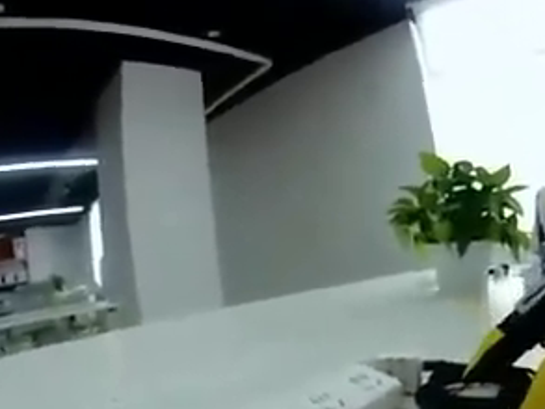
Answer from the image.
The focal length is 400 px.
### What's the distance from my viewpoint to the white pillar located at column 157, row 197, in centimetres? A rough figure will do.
292

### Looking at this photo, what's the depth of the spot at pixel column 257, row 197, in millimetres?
3613

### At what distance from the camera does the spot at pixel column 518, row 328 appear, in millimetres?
246

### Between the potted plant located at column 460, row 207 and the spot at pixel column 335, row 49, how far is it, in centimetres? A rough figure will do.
250

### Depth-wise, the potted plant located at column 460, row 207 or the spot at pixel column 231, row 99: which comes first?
potted plant located at column 460, row 207

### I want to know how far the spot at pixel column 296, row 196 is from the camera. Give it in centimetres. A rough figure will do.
327

